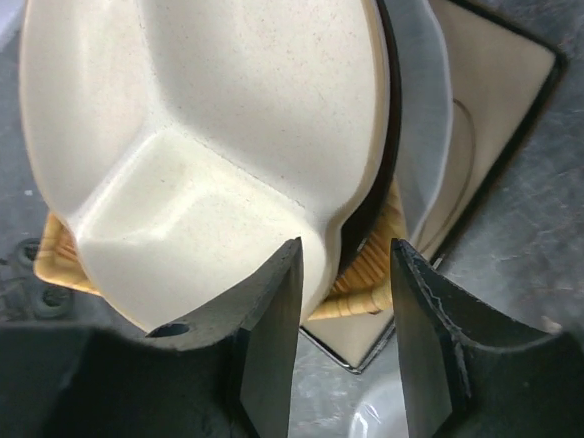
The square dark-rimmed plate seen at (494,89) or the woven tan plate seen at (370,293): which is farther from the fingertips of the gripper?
the square dark-rimmed plate
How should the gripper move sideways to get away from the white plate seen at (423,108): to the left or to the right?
left
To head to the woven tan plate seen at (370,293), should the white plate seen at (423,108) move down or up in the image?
down
